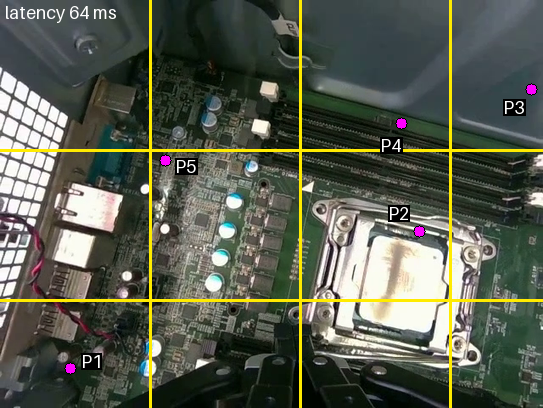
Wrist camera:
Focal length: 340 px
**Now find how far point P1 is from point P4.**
Around 21.1 cm, point to point.

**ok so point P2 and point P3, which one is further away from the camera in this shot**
Point P2 is deeper.

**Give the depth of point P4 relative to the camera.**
18.5 cm.

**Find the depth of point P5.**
The depth is 17.5 cm.

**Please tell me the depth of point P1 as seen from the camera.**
It's 16.1 cm away.

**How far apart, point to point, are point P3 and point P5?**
About 17.2 cm, straight-line.

